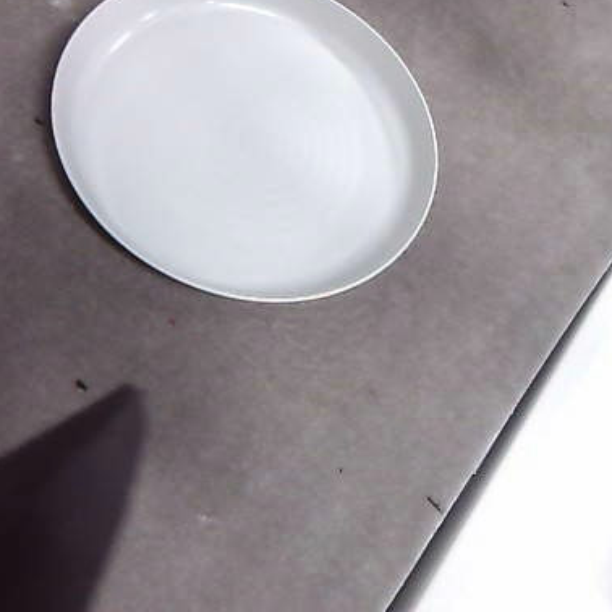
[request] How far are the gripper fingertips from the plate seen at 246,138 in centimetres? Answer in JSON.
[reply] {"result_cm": 26.7}
